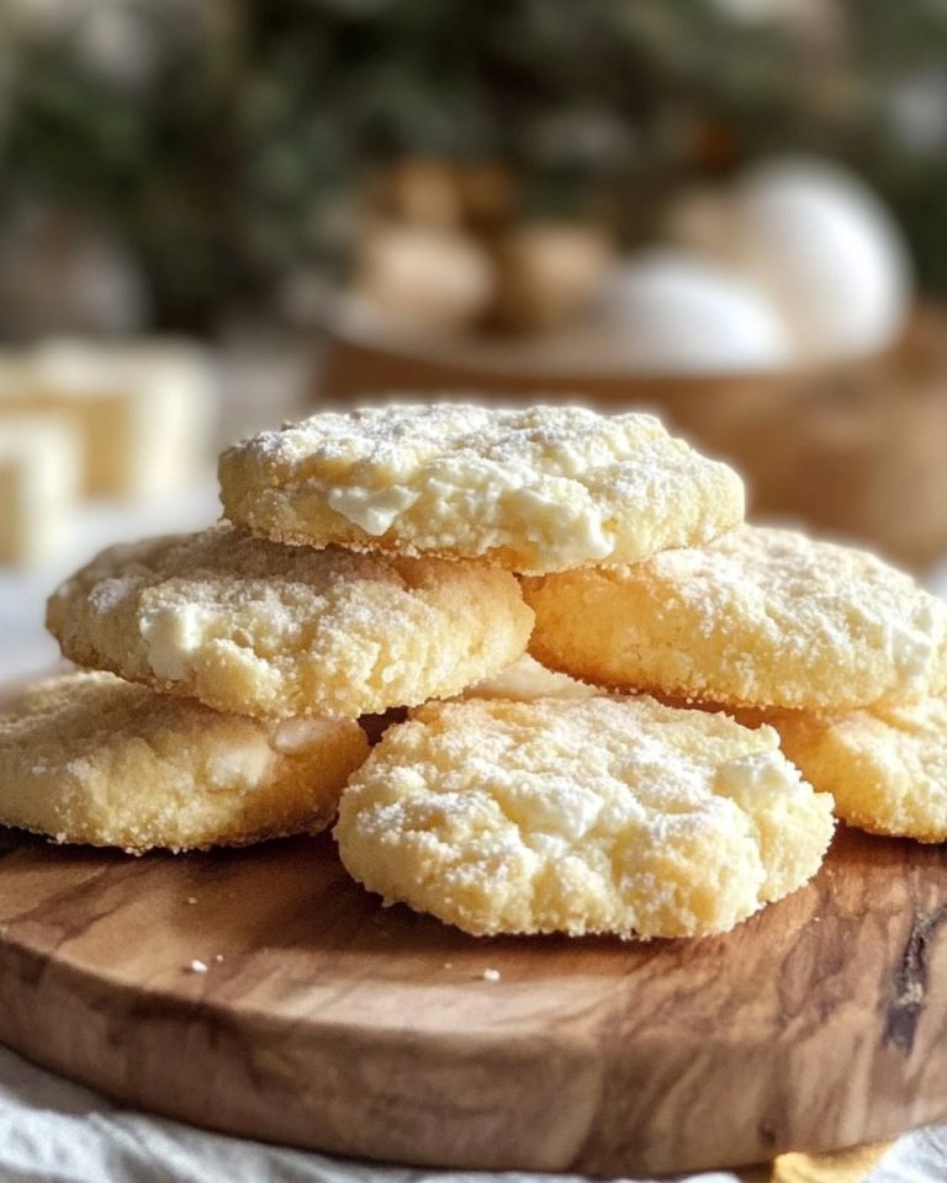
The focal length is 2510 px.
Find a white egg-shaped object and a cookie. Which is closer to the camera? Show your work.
White egg-shaped object: pixel (820, 255), depth ≈ 64.0 cm
Cookie: pixel (482, 486), depth ≈ 30.0 cm
Compare the depths: 30.0 < 64.0
Closer: cookie
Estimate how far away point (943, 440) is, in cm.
53.9
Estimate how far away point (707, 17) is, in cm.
69.2
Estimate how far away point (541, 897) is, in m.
0.29
